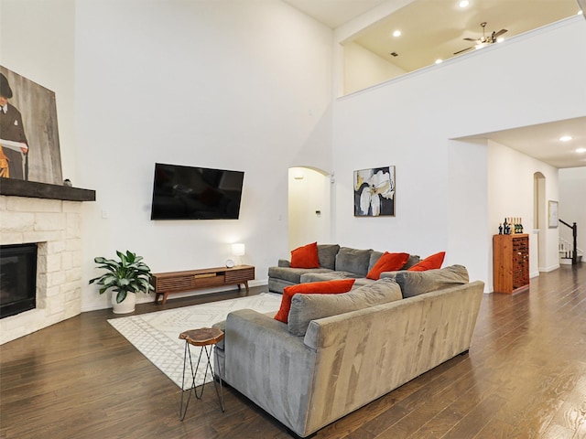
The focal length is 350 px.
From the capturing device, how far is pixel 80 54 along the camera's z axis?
478 cm

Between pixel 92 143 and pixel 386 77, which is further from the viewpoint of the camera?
pixel 386 77

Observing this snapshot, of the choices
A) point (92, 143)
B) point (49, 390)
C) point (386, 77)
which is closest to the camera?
point (49, 390)

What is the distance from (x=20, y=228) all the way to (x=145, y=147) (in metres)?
2.13

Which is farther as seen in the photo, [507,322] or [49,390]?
[507,322]

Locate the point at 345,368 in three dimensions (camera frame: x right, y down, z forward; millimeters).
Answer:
(311, 878, 2059)

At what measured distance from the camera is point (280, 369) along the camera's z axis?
2.04 m

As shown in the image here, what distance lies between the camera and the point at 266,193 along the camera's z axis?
6.94m

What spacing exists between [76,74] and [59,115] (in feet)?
2.11

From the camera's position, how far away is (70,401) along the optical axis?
2.43 m

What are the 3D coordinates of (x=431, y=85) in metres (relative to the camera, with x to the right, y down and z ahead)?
(2.51, -2.43, 6.31)

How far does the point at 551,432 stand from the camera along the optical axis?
208 centimetres

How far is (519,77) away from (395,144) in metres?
2.26

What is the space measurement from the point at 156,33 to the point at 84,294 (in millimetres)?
4083

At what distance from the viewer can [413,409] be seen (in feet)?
7.62

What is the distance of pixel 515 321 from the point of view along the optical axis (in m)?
4.31

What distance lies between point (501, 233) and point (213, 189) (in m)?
5.27

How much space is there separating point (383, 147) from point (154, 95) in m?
4.36

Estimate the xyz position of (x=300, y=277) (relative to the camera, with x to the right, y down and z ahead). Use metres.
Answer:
(0.12, 0.89, 5.37)

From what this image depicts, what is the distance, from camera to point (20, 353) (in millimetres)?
3260

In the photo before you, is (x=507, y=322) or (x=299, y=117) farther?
(x=299, y=117)

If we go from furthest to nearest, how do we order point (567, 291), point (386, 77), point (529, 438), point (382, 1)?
point (386, 77) > point (382, 1) > point (567, 291) > point (529, 438)

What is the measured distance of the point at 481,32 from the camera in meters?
7.91
